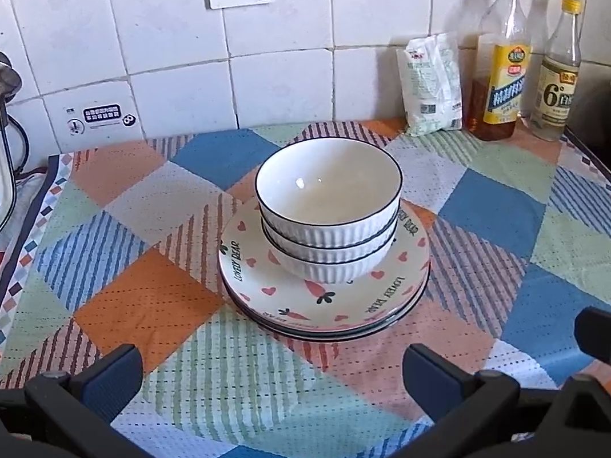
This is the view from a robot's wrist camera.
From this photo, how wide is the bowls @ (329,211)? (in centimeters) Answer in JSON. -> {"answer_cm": 11.4}
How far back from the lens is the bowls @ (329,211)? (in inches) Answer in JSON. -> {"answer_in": 14.4}
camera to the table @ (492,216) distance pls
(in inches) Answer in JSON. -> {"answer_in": 18.8}
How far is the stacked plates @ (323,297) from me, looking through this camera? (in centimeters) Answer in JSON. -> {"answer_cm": 38.9}
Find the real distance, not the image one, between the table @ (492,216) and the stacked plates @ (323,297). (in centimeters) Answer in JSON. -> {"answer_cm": 25.7}
